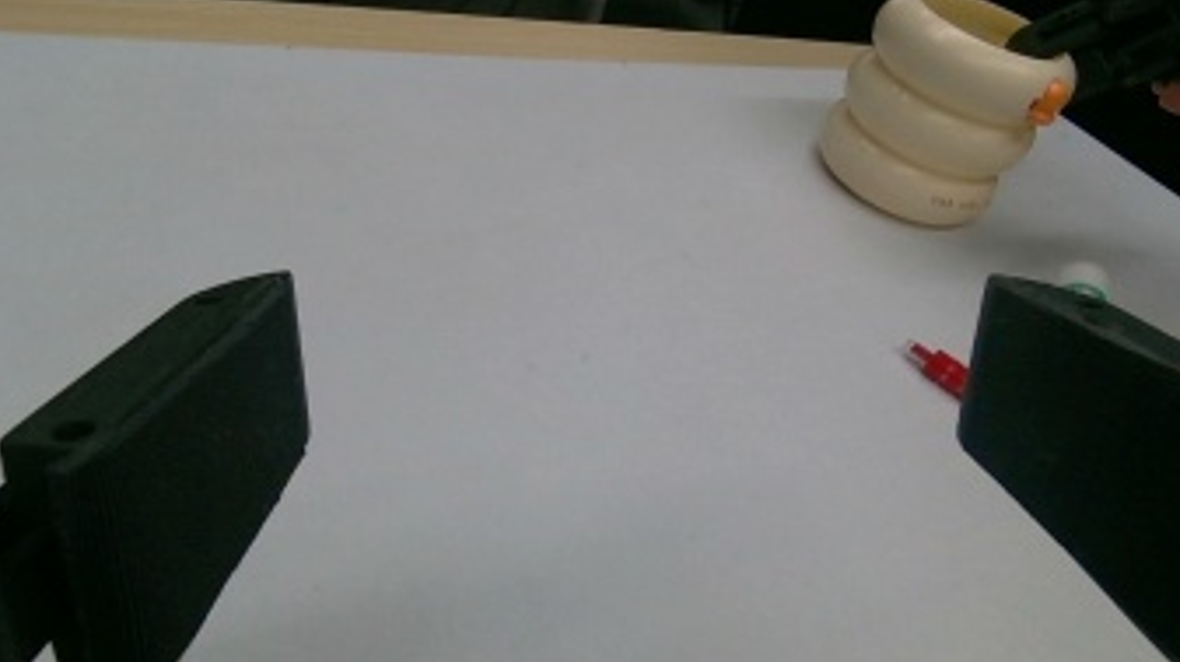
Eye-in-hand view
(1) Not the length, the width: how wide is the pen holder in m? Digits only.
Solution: 0.099
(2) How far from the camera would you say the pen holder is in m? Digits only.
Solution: 0.376
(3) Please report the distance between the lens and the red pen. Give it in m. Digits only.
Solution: 0.317
